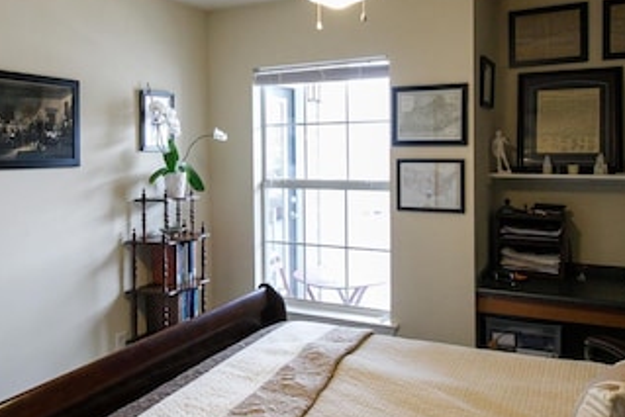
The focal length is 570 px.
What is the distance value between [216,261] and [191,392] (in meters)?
2.05

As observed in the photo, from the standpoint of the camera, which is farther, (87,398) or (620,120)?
(620,120)

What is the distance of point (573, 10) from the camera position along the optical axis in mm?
3344

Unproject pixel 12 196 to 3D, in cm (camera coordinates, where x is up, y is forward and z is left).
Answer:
(6, 246, 135)

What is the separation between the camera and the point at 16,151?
2.45 m

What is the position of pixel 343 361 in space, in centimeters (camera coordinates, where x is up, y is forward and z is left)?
(-56, 214, -11)

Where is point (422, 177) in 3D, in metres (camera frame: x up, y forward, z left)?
(0.18, 3.17, -0.60)

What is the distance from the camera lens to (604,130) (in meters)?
3.36

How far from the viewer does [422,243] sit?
10.5ft

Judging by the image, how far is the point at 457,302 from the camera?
10.4 ft

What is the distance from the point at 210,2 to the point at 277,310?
1.96m

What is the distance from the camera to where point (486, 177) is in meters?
3.39

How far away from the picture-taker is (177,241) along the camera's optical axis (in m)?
3.09

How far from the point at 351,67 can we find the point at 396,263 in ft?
3.89

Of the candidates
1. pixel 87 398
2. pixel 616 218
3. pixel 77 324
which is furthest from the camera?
pixel 616 218

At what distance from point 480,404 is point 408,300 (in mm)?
1428

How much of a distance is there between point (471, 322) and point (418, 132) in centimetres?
106

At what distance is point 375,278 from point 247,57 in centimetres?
161

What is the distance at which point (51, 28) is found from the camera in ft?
8.47

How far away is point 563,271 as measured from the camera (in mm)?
3340

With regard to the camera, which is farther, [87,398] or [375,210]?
[375,210]

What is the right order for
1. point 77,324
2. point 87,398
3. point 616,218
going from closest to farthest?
point 87,398, point 77,324, point 616,218
